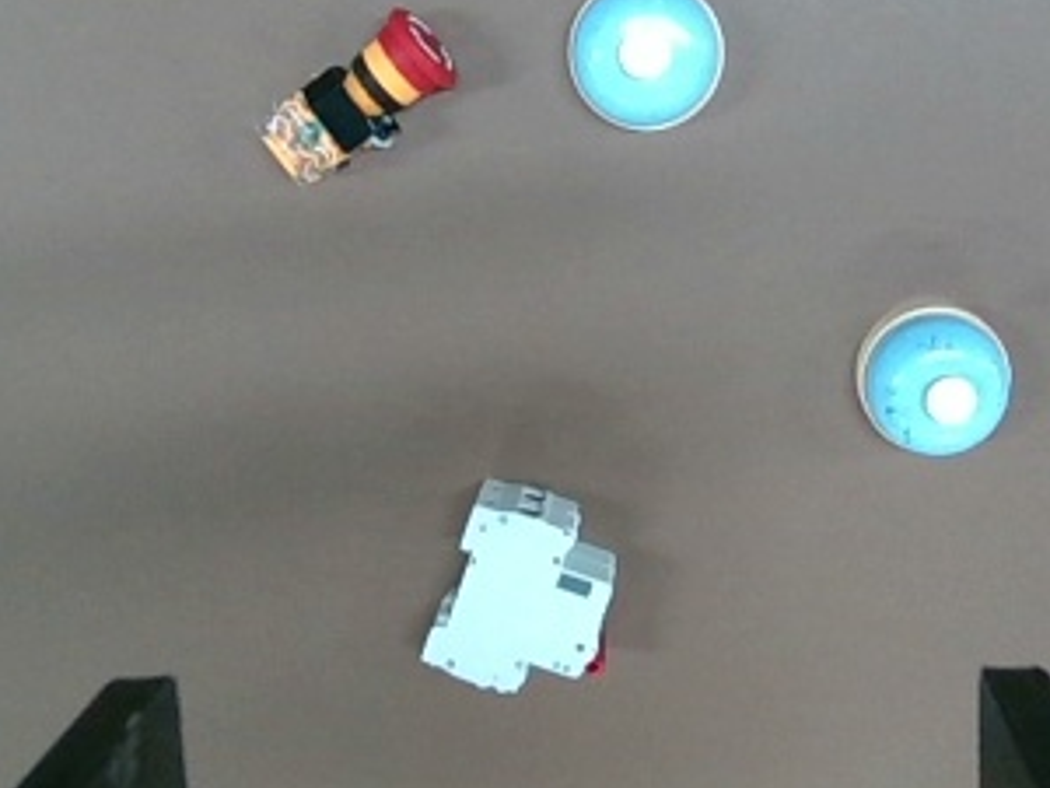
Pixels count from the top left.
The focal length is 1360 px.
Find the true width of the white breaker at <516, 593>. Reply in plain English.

The real width of the white breaker at <516, 593> is roughly 2.5 inches.

